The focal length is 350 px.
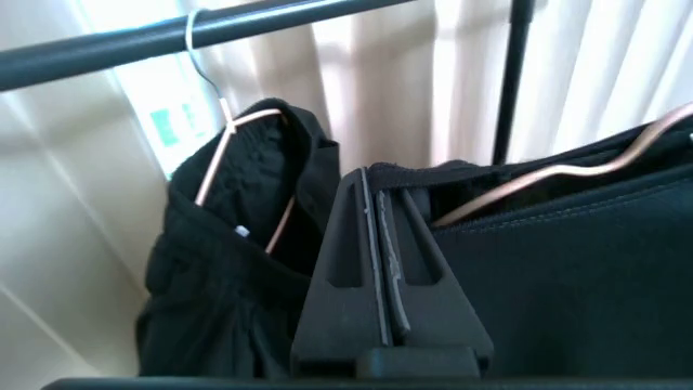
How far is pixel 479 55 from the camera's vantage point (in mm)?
585

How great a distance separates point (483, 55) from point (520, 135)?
0.748ft

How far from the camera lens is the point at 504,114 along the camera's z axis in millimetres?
445

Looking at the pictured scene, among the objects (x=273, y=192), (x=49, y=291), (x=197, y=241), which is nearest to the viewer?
(x=197, y=241)

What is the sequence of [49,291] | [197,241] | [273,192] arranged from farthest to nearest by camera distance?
1. [49,291]
2. [273,192]
3. [197,241]

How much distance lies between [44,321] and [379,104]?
647 millimetres

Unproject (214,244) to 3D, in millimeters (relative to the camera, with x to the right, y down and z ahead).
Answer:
(-89, 35, 245)

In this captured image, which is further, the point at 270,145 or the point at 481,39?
the point at 481,39

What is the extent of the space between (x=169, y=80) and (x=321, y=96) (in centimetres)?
21.4

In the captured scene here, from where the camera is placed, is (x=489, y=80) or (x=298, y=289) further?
(x=489, y=80)

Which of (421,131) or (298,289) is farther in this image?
(421,131)

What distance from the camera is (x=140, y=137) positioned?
0.476 metres

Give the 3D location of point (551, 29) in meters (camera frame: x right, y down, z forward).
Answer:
(0.374, -0.292, 0.610)

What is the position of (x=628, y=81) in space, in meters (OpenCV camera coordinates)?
(0.611, -0.239, 0.729)

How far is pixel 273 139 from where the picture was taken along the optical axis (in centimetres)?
40.1

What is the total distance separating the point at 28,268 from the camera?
505 millimetres

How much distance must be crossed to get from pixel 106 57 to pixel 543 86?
723mm

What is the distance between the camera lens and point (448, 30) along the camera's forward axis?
559 mm

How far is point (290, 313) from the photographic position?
0.991 ft

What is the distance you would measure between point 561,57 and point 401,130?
1.119ft

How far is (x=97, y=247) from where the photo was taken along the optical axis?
20.72 inches

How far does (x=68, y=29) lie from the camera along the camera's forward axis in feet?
1.309

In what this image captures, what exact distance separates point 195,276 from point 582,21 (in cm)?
75.3
